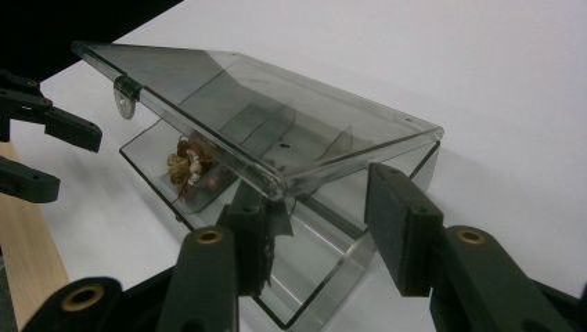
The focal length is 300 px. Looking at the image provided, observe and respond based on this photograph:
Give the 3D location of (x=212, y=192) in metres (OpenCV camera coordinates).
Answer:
(-0.060, 0.020, 0.225)

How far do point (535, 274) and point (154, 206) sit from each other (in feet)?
0.82

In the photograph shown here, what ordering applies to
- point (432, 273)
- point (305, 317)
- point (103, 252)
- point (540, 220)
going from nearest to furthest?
point (432, 273) < point (305, 317) < point (540, 220) < point (103, 252)

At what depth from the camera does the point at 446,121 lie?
0.23m

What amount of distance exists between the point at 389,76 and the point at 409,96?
3.1 centimetres

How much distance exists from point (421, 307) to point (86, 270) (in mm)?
225

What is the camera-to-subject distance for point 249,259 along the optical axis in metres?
0.07

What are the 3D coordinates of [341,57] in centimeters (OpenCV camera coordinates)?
(4.9, -11.1, 30.7)

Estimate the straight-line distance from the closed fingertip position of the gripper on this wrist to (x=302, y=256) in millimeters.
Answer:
87

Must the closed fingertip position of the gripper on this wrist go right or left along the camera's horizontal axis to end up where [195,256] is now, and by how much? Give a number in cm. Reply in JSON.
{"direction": "left", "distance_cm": 2.9}

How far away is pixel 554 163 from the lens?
0.609 ft

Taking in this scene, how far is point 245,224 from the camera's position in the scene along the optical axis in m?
0.07

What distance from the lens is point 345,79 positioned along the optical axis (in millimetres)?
284

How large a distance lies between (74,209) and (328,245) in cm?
22.7

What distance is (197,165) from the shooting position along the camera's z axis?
0.22 m

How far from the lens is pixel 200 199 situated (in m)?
0.22

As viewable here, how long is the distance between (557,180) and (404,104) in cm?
11.2

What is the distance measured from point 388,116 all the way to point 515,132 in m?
0.10

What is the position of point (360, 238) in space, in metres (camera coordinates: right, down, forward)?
(0.031, 0.033, 0.137)

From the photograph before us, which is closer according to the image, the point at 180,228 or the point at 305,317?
the point at 305,317

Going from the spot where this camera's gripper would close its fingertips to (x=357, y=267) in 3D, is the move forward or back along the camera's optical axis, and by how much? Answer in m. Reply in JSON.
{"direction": "forward", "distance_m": 0.042}

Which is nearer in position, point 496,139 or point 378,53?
point 496,139

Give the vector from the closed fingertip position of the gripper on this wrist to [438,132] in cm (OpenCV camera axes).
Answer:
(7.0, -2.5, 5.0)

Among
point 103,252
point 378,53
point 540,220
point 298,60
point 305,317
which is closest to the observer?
point 305,317

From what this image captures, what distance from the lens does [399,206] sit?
76 millimetres

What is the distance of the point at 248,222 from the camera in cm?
7.3

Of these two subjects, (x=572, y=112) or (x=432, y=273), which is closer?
(x=432, y=273)
